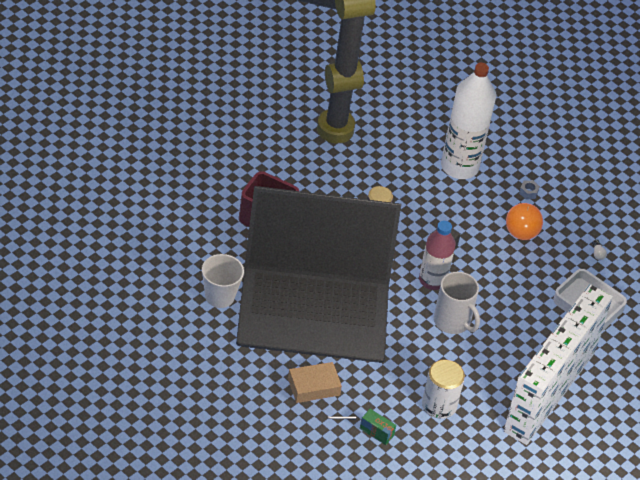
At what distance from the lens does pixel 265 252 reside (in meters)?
5.06

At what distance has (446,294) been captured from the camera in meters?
4.96

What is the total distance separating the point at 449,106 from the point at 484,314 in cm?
61.5

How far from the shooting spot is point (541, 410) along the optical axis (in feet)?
15.79

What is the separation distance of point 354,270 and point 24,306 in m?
0.70

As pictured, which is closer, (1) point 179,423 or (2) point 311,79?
(1) point 179,423

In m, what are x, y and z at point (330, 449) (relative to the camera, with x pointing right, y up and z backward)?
(0.021, -0.424, -4.801)

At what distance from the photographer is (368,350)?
4963mm

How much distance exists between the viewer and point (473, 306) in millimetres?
4962

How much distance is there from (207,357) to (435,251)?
1.751 feet

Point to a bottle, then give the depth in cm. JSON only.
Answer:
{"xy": [437, 256], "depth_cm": 502.3}

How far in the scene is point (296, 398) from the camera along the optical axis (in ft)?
15.94

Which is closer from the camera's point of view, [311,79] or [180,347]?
[180,347]

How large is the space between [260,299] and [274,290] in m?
0.04

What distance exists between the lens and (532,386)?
4731 mm

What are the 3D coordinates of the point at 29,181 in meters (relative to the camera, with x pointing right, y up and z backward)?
(-0.635, 0.128, -5.184)

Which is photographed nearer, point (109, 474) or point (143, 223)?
point (109, 474)

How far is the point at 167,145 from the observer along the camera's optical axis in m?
5.30

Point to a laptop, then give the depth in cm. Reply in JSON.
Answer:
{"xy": [317, 274], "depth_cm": 507.8}
